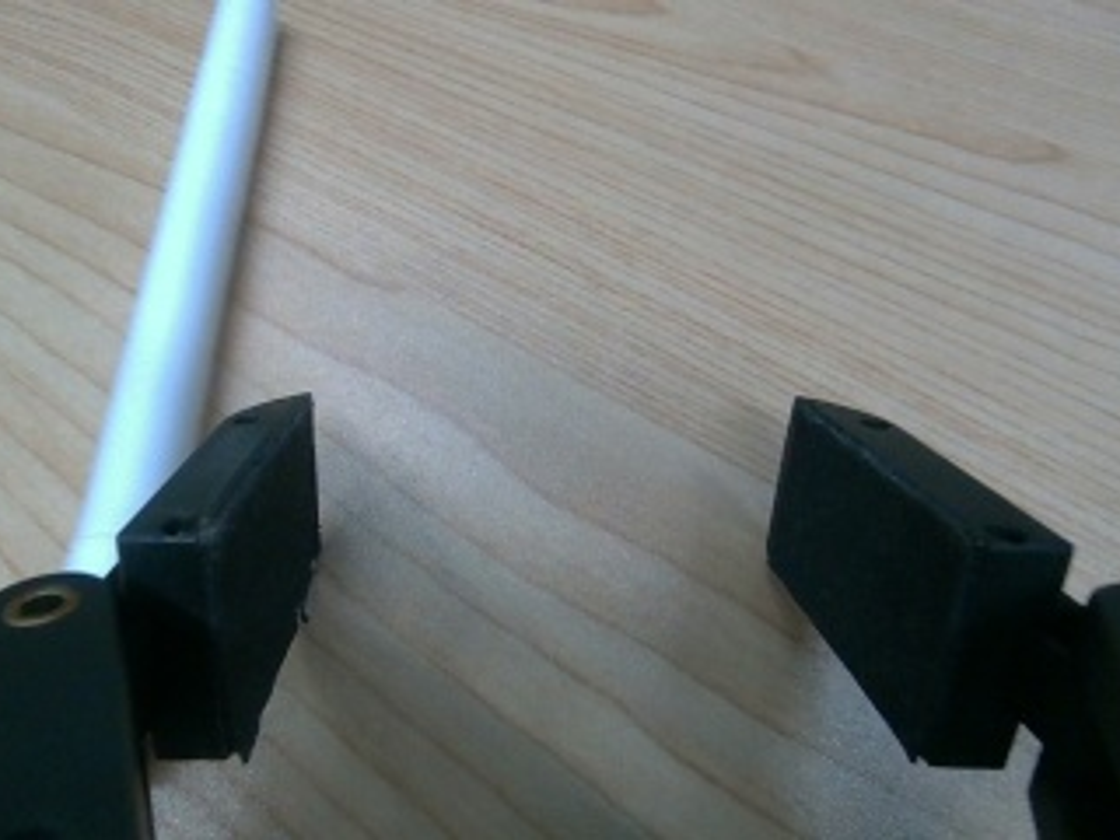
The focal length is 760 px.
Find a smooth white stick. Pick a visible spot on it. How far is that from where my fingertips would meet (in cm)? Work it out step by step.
Where the fingertips would meet: at (531, 463), depth ≈ 11.2 cm
Smooth white stick: at (176, 299), depth ≈ 12.1 cm
Forward = object depth - fingertip depth = 12.1 - 11.2 = 0.9 cm
Right of the fingertips ≈ -5.6 cm
Down from the fingertips ≈ -2.6 cm
Straight-line distance = sqrt(forward^2 + right^2 + down^2) = sqrt(0.9^2 + (-5.6)^2 + (-2.6)^2) = 6.2 cm
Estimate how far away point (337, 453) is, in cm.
11.6
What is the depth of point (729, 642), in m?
0.102
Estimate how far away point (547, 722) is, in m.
0.097
